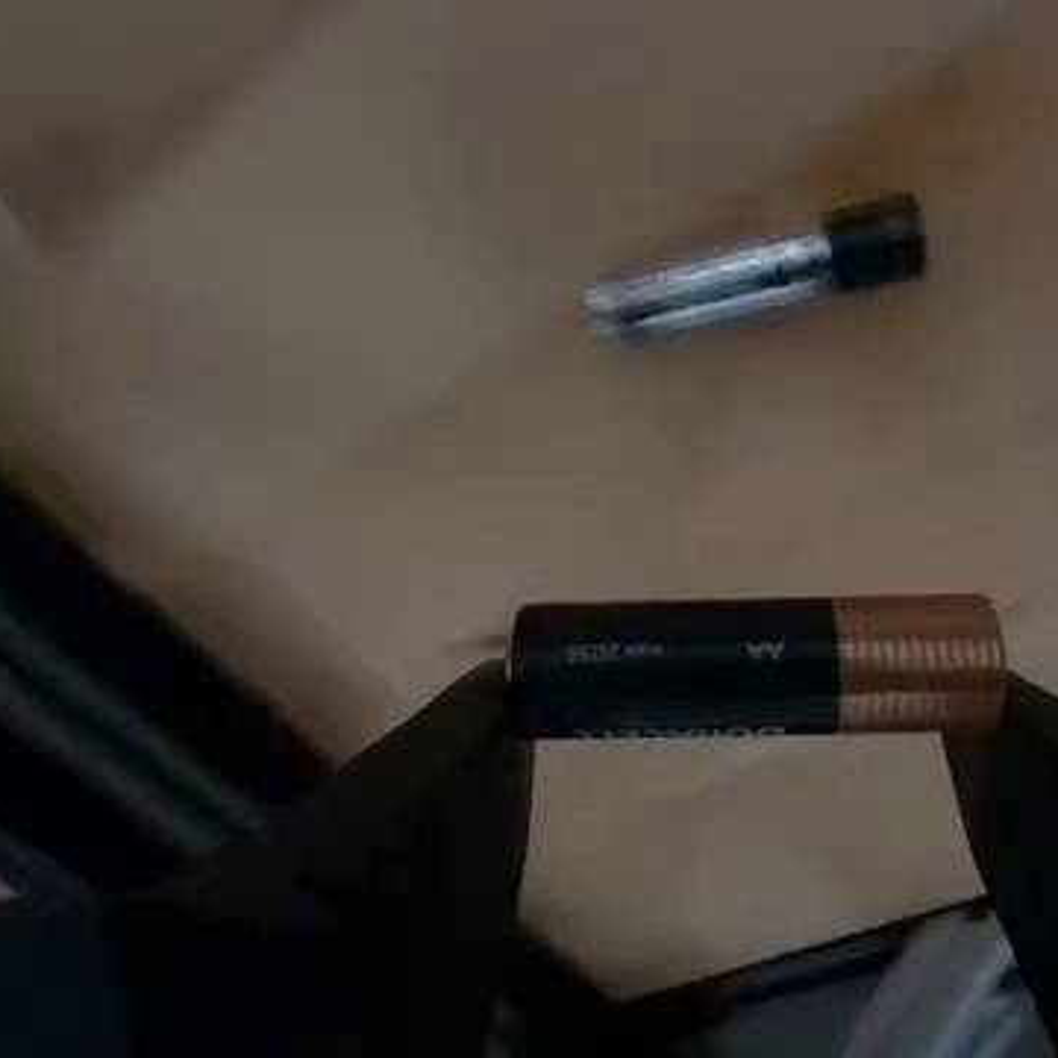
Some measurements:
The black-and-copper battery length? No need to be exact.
about 48 millimeters
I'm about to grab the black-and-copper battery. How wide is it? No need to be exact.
about 13 millimeters
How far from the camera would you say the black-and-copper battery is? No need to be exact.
about 90 millimeters
